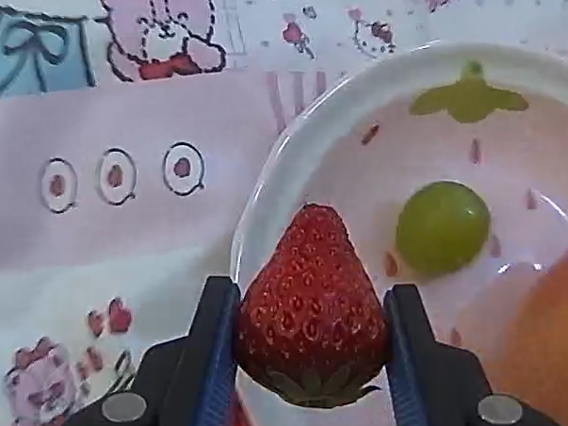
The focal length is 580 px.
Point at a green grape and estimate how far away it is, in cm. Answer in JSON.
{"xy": [443, 227], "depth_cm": 18.9}
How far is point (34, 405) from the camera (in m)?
0.16
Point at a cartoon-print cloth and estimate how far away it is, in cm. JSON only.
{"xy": [24, 208], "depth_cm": 18.3}
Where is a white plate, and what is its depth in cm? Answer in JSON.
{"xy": [551, 78], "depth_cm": 22.2}
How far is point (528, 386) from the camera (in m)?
0.16
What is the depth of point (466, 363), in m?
0.09
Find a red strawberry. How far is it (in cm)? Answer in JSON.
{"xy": [311, 307], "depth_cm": 10.6}
